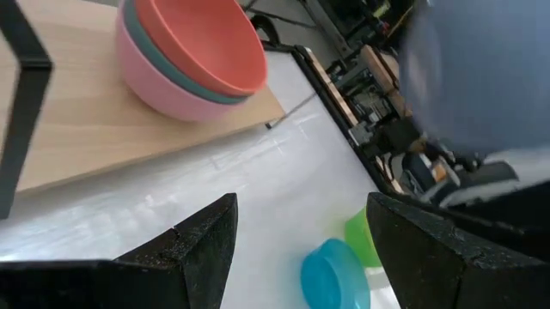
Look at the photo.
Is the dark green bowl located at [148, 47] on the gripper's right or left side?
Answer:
Left.
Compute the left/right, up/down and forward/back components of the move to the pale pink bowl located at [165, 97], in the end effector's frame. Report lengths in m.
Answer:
0.097 m left, 0.025 m up, 0.120 m forward.
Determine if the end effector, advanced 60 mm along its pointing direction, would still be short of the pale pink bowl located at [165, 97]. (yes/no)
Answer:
Yes.
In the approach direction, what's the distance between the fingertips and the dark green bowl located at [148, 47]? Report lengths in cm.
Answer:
10.2 cm.
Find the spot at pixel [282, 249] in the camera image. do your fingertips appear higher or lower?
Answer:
Higher.
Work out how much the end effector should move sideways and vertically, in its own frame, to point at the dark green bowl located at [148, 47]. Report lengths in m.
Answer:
0.097 m left, 0.061 m up.
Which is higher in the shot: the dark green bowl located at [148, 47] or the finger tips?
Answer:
The dark green bowl located at [148, 47].
